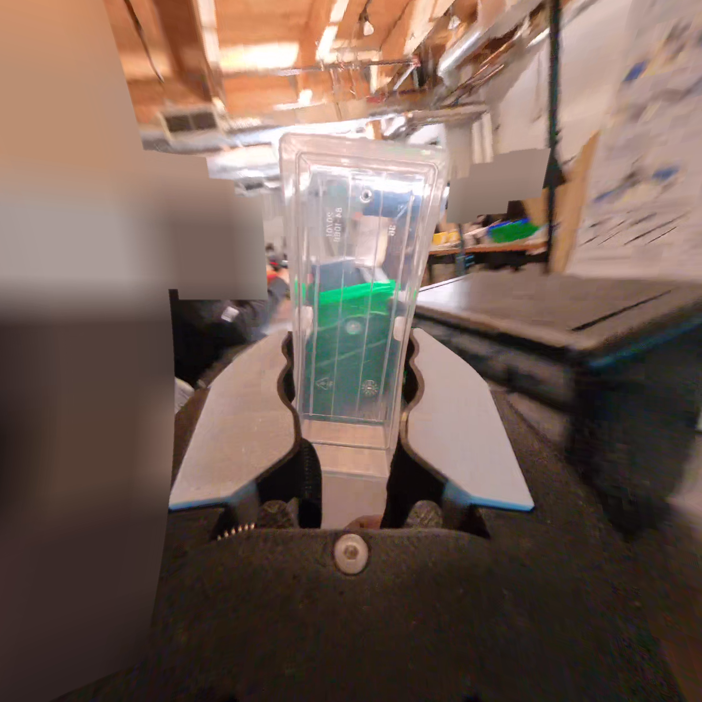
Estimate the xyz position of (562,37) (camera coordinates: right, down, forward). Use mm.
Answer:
(2755, -4089, 3836)

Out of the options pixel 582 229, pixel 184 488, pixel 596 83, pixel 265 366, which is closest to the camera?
pixel 184 488

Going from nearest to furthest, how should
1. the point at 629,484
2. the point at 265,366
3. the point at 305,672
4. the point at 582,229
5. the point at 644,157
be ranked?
1. the point at 305,672
2. the point at 265,366
3. the point at 629,484
4. the point at 644,157
5. the point at 582,229

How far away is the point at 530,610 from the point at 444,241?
3382mm

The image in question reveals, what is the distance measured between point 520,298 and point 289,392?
0.263 metres

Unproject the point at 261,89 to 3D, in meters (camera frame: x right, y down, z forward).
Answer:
(-1.325, -3.861, 4.347)

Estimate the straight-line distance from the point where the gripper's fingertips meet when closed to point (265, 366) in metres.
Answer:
0.054

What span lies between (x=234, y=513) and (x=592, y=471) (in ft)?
0.786

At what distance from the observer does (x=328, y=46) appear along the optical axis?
11.228 ft

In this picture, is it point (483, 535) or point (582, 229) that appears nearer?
point (483, 535)

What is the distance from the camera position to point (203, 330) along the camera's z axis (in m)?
0.438

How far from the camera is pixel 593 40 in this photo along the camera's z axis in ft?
11.707

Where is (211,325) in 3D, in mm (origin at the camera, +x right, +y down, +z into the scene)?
(-214, -40, 453)

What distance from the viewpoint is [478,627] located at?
0.138 feet

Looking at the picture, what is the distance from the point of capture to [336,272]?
11.3cm

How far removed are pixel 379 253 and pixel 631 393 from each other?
0.653 feet

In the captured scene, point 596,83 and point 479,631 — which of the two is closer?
point 479,631

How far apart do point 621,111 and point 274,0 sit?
4471 millimetres

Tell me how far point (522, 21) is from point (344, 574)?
17.218ft

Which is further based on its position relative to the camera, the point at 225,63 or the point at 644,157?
the point at 225,63

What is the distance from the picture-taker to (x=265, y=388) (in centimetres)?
9.1

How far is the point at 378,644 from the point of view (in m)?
0.041

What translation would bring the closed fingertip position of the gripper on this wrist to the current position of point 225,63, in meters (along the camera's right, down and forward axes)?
(-1.650, -3.760, 3.714)

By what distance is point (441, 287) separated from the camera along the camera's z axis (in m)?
0.384

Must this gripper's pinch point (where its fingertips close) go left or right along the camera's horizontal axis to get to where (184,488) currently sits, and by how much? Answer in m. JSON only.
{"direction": "left", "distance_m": 0.036}

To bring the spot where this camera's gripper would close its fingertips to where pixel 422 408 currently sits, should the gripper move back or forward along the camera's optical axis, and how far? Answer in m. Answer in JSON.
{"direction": "back", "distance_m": 0.060}

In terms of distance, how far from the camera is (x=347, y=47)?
4.129 metres
